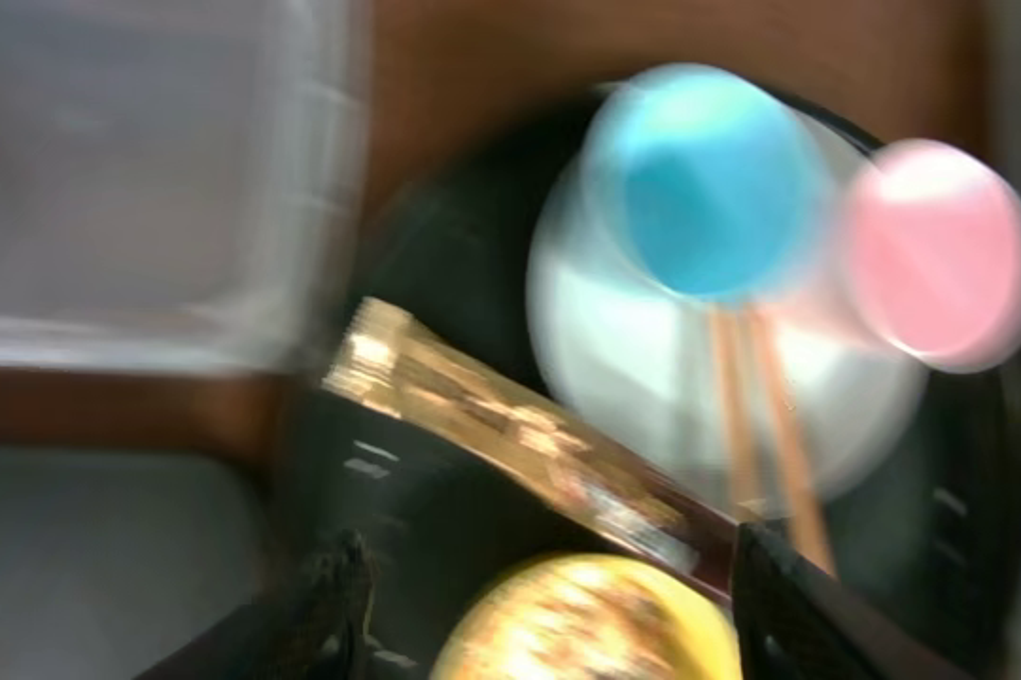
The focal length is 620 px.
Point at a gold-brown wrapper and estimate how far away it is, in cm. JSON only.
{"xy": [399, 371], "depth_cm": 25.9}
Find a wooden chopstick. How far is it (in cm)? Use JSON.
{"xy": [808, 529], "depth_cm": 27.7}
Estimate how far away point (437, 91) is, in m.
0.278
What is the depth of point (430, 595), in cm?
26.5
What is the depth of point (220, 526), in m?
0.248
